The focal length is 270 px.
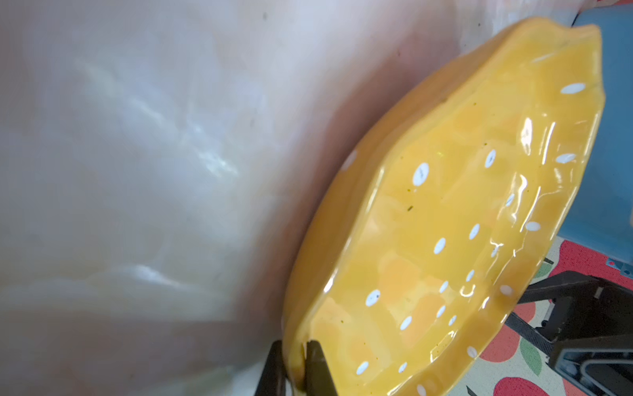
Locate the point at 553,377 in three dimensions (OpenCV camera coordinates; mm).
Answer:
(490, 350, 593)

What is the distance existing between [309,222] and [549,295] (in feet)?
0.713

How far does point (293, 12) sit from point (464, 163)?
104 millimetres

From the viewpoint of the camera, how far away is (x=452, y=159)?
0.399 ft

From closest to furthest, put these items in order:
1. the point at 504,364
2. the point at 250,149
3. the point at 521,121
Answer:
the point at 250,149 → the point at 521,121 → the point at 504,364

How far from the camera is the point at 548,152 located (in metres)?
0.166

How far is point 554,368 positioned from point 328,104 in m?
0.192

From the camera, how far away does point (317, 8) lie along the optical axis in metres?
0.062

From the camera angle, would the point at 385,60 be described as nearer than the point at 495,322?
Yes

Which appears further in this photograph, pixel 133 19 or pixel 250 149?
pixel 250 149

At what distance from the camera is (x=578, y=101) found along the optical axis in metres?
0.140

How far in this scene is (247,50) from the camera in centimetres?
5.2

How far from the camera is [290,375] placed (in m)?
0.075

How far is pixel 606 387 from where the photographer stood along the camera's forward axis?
0.158 m

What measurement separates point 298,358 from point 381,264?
57 mm

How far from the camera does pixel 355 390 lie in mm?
140

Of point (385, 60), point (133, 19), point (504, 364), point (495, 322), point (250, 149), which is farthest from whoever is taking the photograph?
point (504, 364)

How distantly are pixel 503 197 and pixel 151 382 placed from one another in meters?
0.193

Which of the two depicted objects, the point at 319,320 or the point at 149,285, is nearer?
the point at 149,285

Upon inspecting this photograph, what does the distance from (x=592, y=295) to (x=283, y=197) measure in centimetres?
25.8

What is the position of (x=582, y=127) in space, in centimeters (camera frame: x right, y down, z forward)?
(14.1, -3.5, 15.4)

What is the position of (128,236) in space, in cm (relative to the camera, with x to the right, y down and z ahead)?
(-3.6, 0.7, 4.8)

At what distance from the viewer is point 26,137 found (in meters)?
0.034
